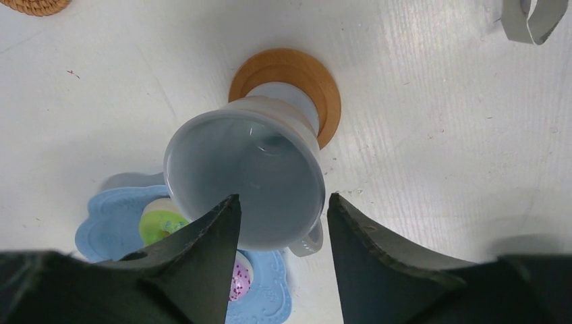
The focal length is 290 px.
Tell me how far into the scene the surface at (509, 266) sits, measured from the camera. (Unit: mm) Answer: Roughly 34 millimeters.
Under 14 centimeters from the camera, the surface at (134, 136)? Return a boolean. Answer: False
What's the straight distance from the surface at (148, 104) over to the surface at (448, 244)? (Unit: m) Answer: Best guess: 0.302 meters.
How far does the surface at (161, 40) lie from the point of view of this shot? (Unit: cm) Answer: Somewhere near 22.4 centimeters.
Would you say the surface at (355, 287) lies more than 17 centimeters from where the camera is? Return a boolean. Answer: False
